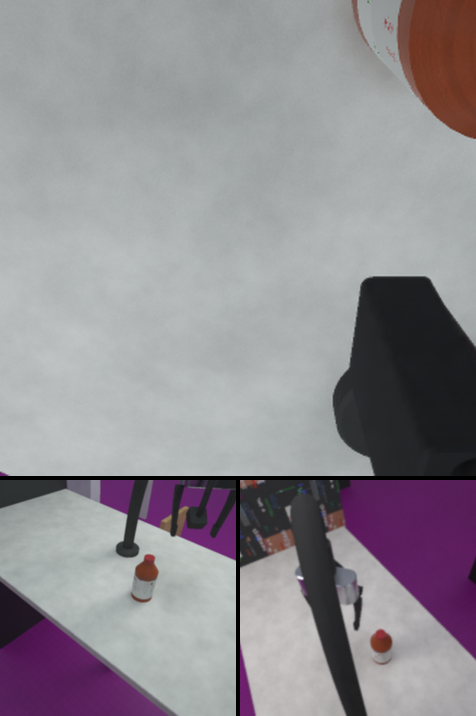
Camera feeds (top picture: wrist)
| the surface at (34, 473) behind the surface at (25, 162) (depth) (cm) | 12.2 |
| the surface at (26, 148) depth (from camera) (cm) | 27.1 |
| the surface at (330, 461) camera range (cm) | 38.4 |
| real distance the surface at (34, 473) to the surface at (91, 228) (cm) | 22.5 |
| sensor-to-surface at (236, 126) distance (cm) | 26.4 |
| nearer the camera, the surface at (91, 228) or the surface at (81, 13) | surface at (81, 13) |
| true distance the surface at (26, 148) to the surface at (236, 126) (cm) | 10.5 |
